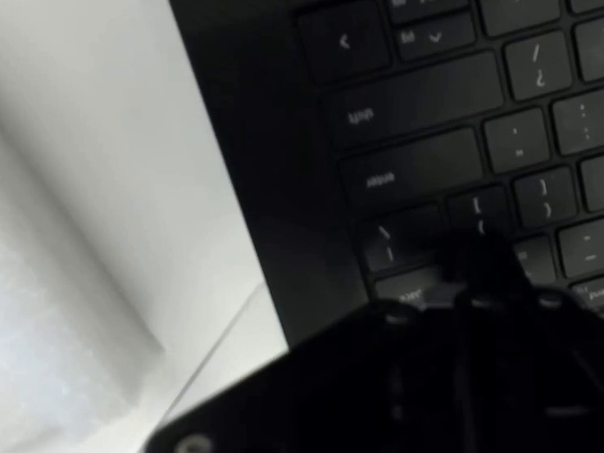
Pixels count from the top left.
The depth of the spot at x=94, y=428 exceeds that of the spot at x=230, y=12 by 23mm.
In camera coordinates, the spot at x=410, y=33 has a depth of 149mm.
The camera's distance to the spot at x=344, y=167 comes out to 159mm.
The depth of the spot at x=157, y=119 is 163mm.
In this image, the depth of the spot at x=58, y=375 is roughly 168mm.
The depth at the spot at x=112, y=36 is 156mm.
